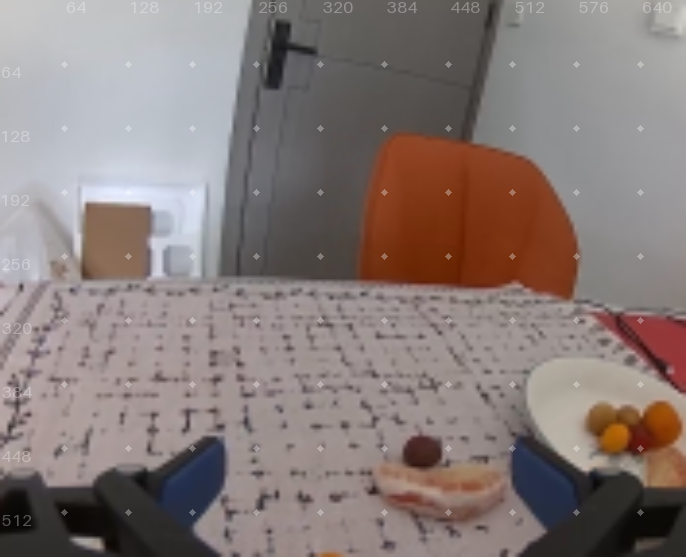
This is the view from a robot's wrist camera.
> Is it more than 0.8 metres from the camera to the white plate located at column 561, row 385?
No.
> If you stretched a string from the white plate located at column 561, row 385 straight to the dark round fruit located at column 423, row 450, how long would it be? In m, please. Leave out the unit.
0.160
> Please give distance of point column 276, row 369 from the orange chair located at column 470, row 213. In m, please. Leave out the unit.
0.629
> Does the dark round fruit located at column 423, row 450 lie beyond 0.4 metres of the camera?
No.
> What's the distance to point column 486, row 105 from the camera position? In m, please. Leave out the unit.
1.744
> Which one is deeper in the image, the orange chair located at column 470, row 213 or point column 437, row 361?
orange chair located at column 470, row 213
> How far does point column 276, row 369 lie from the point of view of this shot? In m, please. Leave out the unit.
0.388
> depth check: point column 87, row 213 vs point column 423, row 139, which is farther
point column 87, row 213
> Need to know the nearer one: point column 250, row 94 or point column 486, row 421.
point column 486, row 421
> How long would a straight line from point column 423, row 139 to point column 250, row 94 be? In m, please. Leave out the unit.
0.922
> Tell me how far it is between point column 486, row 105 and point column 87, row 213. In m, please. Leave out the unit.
1.491
